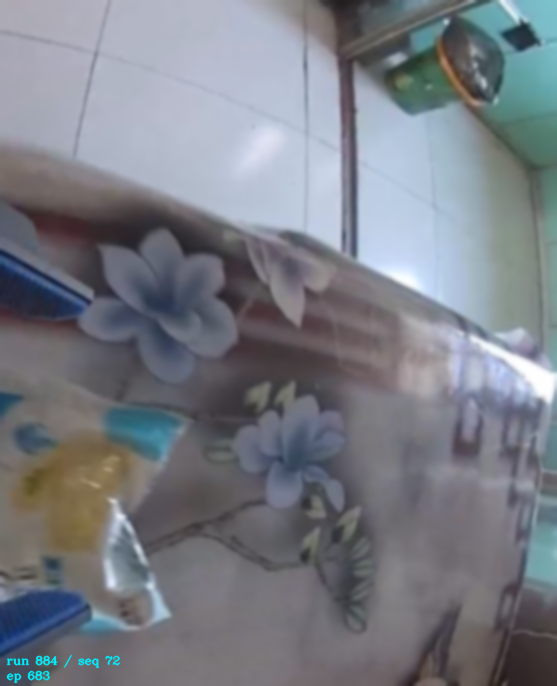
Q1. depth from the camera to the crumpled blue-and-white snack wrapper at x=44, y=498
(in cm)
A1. Estimated at 14.6 cm.

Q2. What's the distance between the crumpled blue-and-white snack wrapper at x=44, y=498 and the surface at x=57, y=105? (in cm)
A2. 99.3 cm

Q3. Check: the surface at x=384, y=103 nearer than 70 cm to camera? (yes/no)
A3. no

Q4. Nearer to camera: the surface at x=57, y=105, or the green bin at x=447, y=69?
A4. The surface at x=57, y=105 is nearer.

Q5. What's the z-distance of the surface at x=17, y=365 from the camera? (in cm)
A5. The surface at x=17, y=365 sits about 15.8 cm away.

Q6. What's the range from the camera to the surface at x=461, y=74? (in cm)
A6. Around 141.8 cm.

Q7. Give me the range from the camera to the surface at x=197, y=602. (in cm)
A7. Depth: 19.5 cm.

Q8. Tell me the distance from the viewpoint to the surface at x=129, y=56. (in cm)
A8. Maybe 101.1 cm.

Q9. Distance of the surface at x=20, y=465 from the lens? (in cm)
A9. Close to 14.3 cm.

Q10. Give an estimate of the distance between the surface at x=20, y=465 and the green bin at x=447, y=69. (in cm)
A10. Around 170.4 cm.

